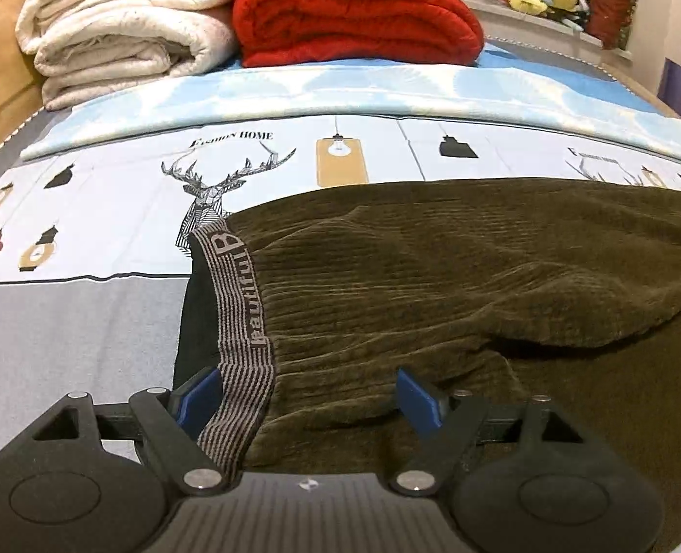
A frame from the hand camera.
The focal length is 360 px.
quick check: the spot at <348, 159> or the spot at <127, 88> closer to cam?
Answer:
Going with the spot at <348, 159>.
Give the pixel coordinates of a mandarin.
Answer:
There isn't a mandarin in this view.
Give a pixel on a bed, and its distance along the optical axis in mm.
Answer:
<54, 330>, 264 millimetres
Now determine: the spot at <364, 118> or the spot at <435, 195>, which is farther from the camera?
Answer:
The more distant is the spot at <364, 118>.
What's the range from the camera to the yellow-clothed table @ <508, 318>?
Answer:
The camera can't see the yellow-clothed table from here.
